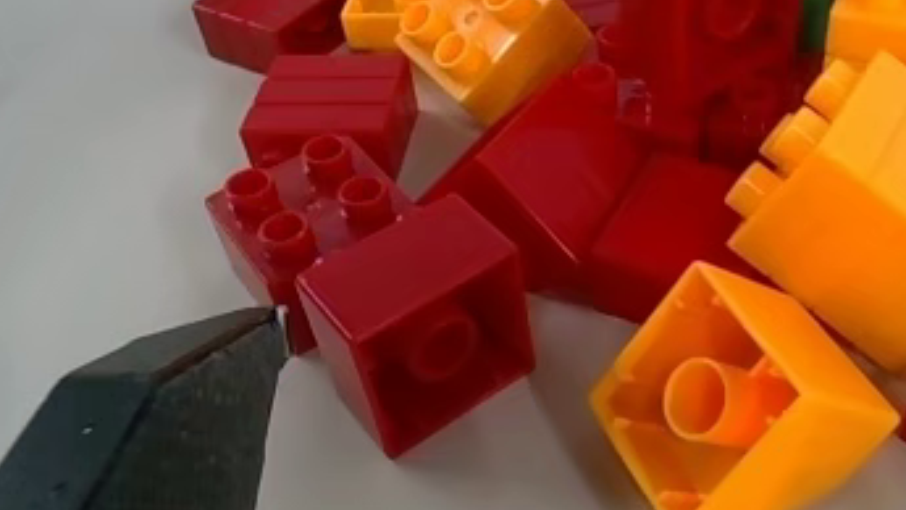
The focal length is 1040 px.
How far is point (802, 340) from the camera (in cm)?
14.7
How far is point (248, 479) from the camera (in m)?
0.093
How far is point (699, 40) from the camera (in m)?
0.179
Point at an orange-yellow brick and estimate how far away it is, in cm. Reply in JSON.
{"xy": [733, 408], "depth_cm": 13.9}
